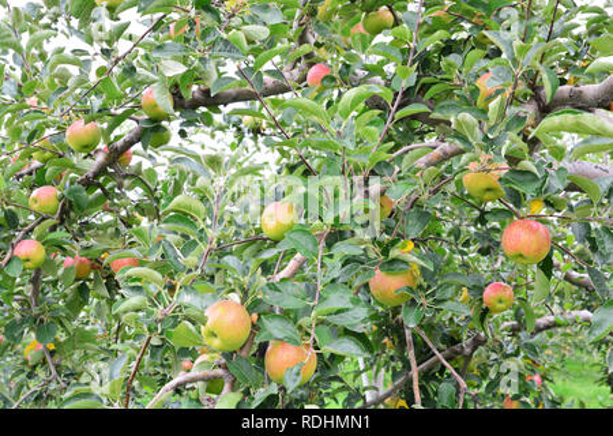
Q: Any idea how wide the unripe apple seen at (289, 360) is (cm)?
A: 7.3 centimetres
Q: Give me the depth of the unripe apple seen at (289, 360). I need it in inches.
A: 41.3 inches
